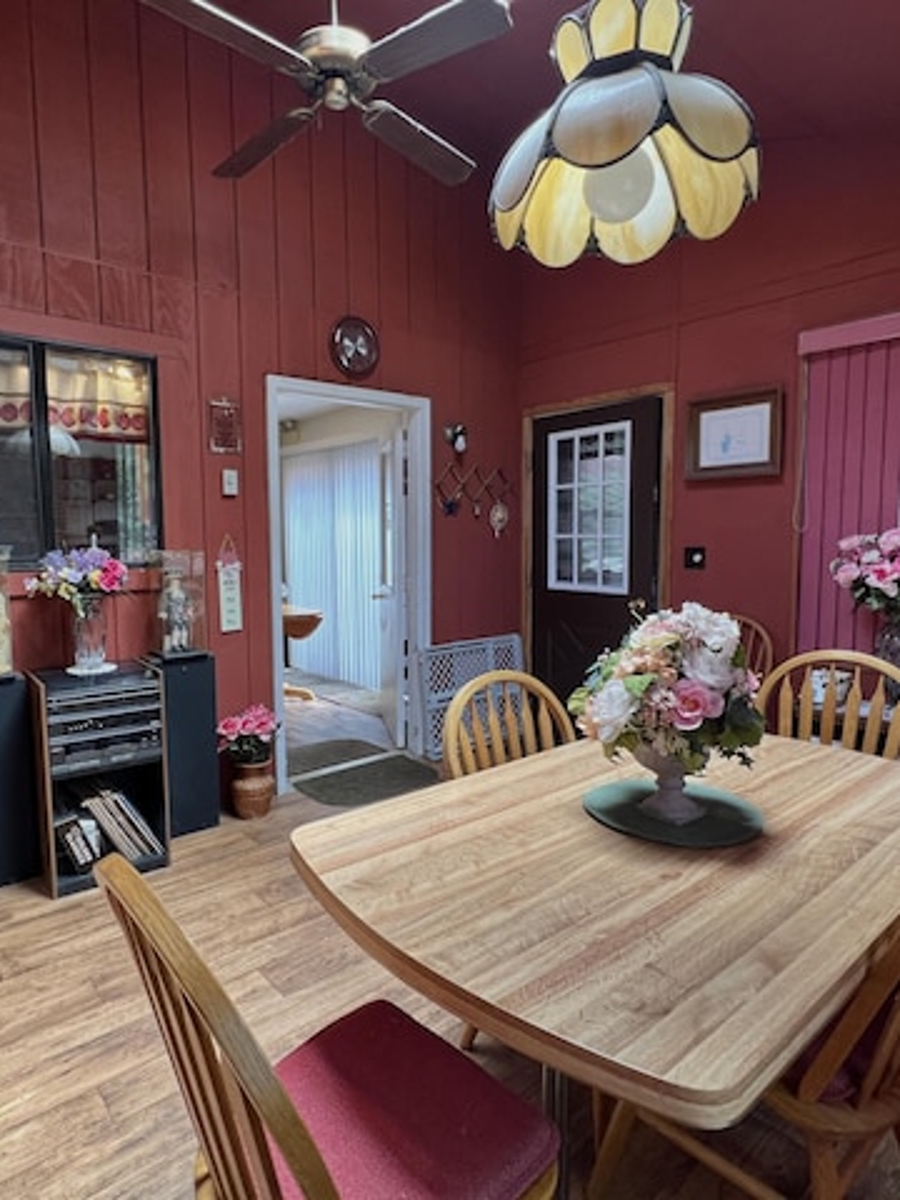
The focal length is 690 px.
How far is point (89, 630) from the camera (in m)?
2.758
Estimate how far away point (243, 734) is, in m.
3.244
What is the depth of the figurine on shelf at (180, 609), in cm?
302.9
